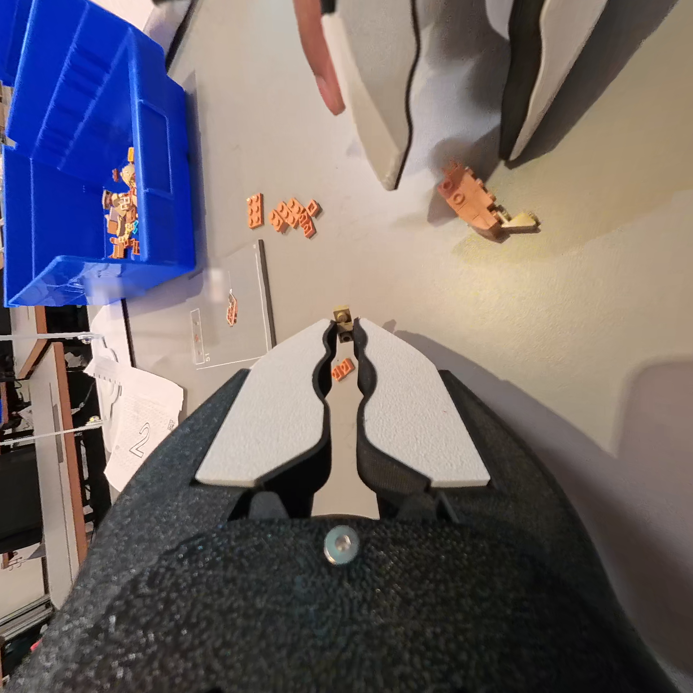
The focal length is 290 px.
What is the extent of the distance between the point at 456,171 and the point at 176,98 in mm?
310

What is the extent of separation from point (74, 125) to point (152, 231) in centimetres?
24.0

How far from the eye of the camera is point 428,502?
58 mm

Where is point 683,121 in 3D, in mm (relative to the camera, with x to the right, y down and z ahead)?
(115, -77, 100)

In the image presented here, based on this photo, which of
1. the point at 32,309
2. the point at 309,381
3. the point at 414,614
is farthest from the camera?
the point at 32,309

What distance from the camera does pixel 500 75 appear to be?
131mm

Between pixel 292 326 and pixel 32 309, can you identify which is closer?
pixel 292 326

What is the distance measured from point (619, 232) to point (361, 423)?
0.401 ft

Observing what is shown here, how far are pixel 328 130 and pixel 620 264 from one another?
178mm

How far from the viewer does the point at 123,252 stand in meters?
0.39

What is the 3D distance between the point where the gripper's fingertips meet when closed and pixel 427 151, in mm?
102

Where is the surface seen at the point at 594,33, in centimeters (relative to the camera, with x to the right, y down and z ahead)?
(9.5, -12.1, 11.2)

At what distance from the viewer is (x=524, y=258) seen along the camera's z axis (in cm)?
12.8

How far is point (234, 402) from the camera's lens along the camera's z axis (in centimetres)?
8.2

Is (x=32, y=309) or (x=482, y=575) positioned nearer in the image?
(x=482, y=575)

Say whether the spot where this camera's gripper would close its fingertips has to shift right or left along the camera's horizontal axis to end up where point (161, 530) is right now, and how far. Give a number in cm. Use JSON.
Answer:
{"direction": "left", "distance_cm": 3.4}

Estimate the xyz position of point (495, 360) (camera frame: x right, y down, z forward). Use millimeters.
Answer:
(70, 6, 136)

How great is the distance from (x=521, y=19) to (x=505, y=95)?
0.82 inches

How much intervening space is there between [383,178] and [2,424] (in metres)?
4.23

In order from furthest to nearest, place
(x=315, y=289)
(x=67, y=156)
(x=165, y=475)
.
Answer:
(x=67, y=156) → (x=315, y=289) → (x=165, y=475)

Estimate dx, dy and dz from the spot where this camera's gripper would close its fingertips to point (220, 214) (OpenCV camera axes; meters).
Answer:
(-0.115, -0.110, 0.124)

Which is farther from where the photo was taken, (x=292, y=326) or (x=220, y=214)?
(x=220, y=214)

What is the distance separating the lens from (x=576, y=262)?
0.12 m

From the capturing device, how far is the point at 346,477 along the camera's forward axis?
0.625ft

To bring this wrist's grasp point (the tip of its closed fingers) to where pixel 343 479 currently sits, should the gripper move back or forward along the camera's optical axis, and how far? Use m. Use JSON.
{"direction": "forward", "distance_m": 0.049}

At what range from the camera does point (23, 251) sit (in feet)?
1.25

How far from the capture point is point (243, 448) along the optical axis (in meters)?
0.07
